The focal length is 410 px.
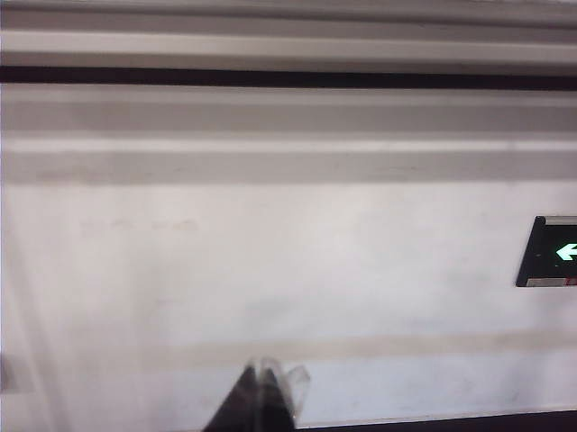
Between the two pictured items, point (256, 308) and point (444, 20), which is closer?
point (444, 20)

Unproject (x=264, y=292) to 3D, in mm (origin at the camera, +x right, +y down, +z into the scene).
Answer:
(-37, 89, 482)

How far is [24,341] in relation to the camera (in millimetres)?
474

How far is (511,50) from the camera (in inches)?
14.83

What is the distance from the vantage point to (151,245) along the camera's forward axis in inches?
17.32

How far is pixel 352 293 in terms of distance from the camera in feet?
1.634

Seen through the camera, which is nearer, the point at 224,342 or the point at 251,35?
the point at 251,35

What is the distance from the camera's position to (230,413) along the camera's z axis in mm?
80

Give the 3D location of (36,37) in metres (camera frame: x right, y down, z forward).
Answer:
(-0.211, -0.147, 0.333)

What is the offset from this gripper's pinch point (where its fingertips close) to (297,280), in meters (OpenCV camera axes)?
(0.010, 0.037, 0.385)

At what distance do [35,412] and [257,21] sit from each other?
1.778 ft

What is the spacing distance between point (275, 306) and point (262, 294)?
23 millimetres

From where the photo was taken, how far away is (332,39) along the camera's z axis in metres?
0.350

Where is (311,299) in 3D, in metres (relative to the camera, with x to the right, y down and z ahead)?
(0.019, 0.100, 0.494)

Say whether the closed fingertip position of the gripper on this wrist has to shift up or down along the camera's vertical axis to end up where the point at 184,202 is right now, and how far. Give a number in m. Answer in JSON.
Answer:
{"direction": "up", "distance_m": 0.053}

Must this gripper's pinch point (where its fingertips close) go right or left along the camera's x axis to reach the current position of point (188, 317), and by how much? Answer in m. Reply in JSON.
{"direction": "left", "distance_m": 0.118}

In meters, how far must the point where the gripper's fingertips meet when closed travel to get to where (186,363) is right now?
0.463

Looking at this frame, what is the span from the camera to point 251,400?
8.8cm

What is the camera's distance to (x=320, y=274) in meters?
0.481

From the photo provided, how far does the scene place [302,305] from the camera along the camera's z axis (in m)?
0.497

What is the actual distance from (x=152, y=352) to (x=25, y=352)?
14.3cm

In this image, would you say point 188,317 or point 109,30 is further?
point 188,317

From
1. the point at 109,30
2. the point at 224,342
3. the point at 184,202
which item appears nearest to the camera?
the point at 109,30

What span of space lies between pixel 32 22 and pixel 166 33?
104mm

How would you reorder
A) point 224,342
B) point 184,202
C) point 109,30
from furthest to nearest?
point 224,342 → point 184,202 → point 109,30

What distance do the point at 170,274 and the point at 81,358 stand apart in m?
0.164

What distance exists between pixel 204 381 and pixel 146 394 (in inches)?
3.04
